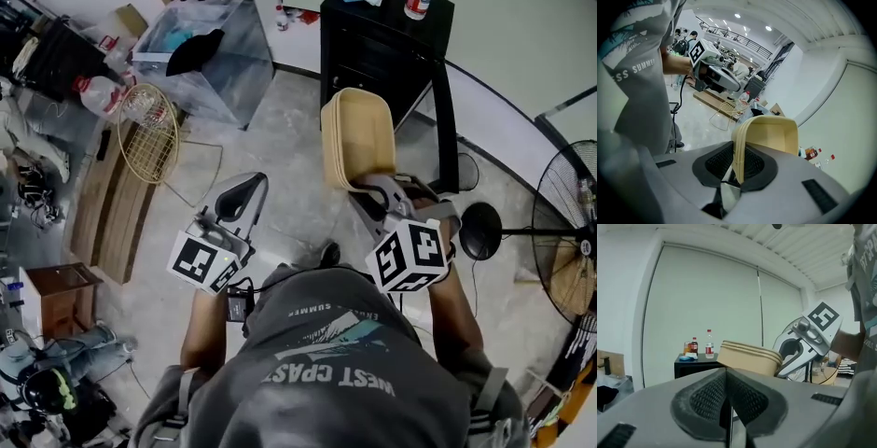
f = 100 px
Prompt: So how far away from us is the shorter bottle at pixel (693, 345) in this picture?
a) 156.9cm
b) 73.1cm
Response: b

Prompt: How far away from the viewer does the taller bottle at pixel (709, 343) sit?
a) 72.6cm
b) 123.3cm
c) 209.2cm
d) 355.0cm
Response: a

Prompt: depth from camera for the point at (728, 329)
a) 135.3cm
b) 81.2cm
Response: a

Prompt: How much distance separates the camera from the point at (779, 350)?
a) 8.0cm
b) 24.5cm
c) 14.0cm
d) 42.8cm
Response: b

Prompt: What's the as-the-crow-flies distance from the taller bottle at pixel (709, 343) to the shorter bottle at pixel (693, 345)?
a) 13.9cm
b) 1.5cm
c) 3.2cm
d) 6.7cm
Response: a

